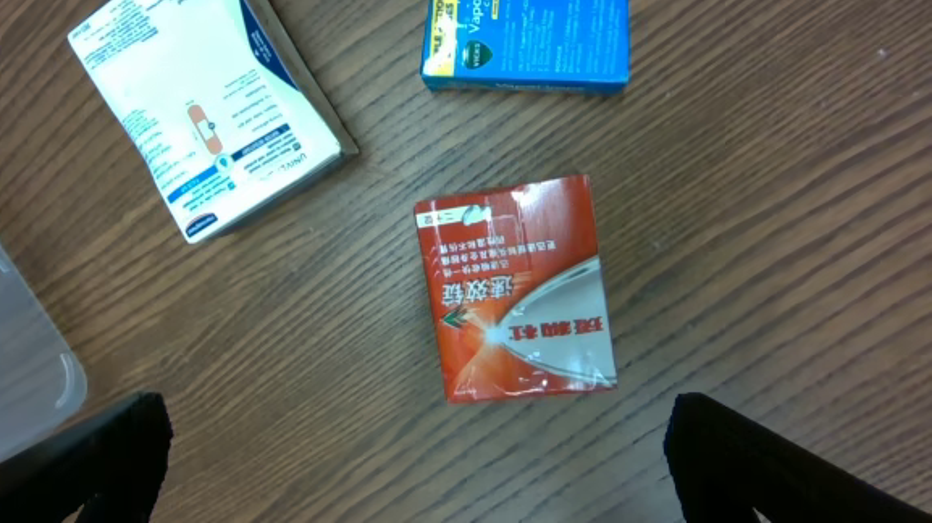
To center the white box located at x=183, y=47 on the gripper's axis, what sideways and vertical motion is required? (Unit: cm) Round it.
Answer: Left: 10 cm, up: 5 cm.
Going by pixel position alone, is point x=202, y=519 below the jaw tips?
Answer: Yes.
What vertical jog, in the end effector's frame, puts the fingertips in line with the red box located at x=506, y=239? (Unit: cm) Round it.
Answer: Down: 2 cm.
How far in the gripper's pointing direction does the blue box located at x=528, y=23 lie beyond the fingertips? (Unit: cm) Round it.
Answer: 15 cm.
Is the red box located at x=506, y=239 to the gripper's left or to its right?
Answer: Right.
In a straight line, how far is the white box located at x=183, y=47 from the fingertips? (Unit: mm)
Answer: 194 mm.
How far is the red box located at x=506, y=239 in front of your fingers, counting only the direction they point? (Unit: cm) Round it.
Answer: 12 cm.
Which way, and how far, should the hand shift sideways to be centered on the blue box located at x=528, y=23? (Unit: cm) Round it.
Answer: Right: 5 cm.
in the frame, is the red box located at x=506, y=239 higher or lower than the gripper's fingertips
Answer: Higher.
